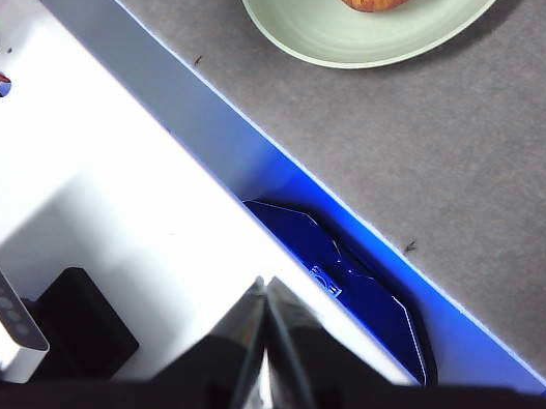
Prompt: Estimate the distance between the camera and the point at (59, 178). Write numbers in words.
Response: three hundred ninety-seven millimetres

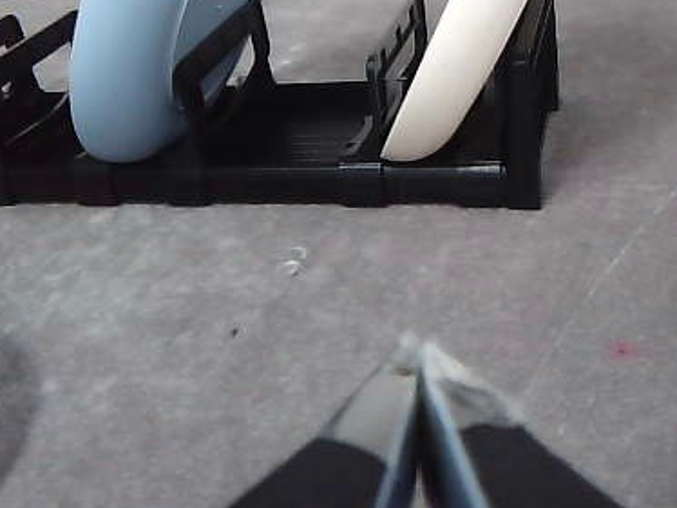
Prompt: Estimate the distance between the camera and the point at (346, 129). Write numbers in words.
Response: four hundred eighty-two millimetres

